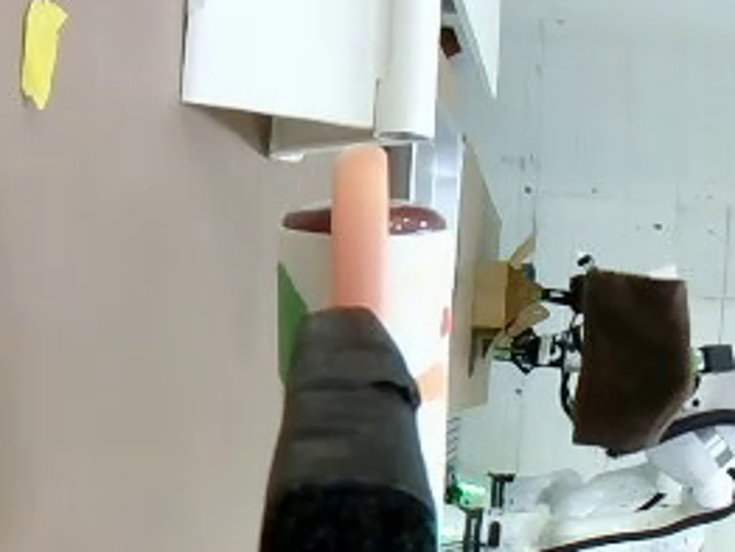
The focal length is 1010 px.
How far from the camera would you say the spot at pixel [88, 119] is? 0.324 m
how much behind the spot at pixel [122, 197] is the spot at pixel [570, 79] 4.116 m
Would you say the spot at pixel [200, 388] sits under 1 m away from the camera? yes
